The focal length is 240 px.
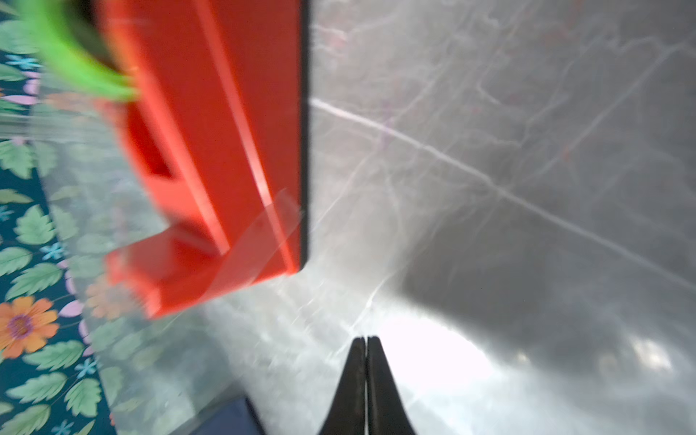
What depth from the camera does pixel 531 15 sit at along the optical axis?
0.238ft

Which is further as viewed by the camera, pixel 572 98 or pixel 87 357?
pixel 87 357

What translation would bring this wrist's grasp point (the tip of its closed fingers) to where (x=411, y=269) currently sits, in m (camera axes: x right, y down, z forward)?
(0.021, -0.026, 0.011)

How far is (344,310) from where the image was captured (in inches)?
5.05

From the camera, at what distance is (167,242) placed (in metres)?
0.104

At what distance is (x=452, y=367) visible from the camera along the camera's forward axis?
103 mm

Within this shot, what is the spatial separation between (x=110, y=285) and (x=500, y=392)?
1.629 feet

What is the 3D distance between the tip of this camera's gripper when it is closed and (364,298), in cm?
2.8

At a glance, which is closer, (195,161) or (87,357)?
(195,161)

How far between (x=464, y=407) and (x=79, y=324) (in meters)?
0.831

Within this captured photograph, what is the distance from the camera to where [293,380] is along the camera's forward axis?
16.1 cm

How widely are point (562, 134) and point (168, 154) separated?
124 mm

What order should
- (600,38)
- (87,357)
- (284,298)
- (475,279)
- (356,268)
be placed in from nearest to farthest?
(600,38), (475,279), (356,268), (284,298), (87,357)

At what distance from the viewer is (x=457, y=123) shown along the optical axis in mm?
87

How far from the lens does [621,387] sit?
7.5 centimetres

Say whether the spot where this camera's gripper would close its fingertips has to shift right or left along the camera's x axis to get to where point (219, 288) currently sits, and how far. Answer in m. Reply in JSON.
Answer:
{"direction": "left", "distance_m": 0.057}

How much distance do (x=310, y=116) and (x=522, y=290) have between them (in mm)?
112

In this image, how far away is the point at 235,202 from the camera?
94mm

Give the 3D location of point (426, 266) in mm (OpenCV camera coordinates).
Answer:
(26, 22, 102)

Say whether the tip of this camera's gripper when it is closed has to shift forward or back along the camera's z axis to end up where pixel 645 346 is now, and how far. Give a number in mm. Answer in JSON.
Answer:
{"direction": "back", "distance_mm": 23}

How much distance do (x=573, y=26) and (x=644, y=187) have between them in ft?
0.153

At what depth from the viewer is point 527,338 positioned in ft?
0.285

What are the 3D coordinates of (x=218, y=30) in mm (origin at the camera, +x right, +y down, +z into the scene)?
(-47, -53, 76)

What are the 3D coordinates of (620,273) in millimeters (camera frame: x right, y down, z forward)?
(75, 18, 71)

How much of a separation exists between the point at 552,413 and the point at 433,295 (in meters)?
0.054

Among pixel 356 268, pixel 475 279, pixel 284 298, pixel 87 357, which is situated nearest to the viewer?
pixel 475 279

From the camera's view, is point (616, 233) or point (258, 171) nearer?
point (616, 233)
